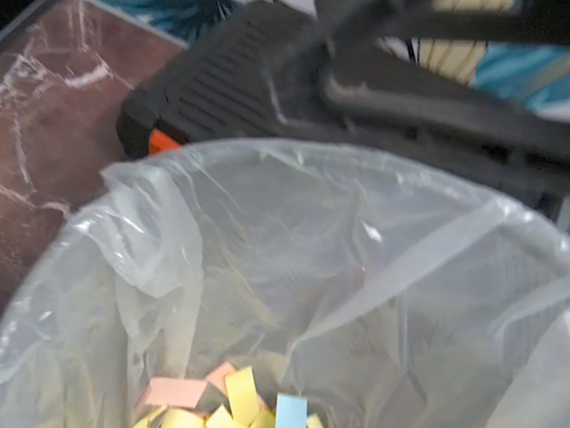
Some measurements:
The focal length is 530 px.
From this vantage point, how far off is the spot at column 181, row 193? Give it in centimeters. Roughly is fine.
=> I'd say 23 cm.
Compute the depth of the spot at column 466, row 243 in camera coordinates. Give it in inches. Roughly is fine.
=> Roughly 10 in from the viewpoint.
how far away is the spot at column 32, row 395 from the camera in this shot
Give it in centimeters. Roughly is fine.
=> 18 cm from the camera.
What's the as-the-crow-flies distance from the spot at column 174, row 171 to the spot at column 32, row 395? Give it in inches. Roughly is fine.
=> Around 4 in.
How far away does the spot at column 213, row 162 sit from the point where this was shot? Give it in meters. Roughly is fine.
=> I'd estimate 0.23 m.
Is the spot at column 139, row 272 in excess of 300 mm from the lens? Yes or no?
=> no
